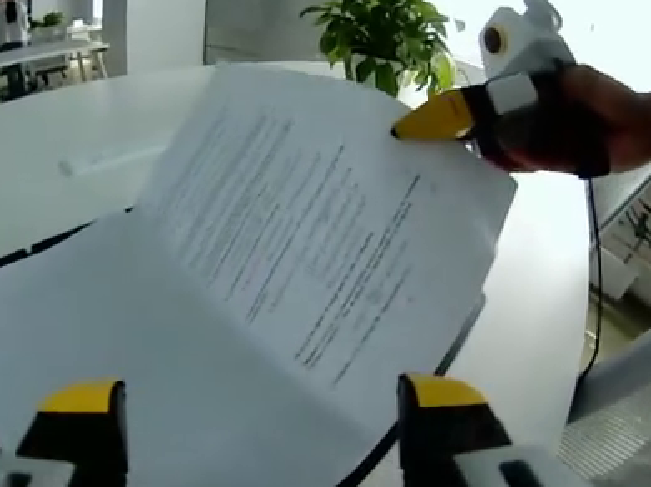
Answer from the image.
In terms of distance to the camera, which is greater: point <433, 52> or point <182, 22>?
Point <182, 22>

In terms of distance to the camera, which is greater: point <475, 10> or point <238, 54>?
Point <238, 54>

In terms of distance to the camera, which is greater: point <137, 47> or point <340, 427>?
Point <137, 47>

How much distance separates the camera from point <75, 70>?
9.5 feet

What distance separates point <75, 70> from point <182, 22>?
5.9 feet

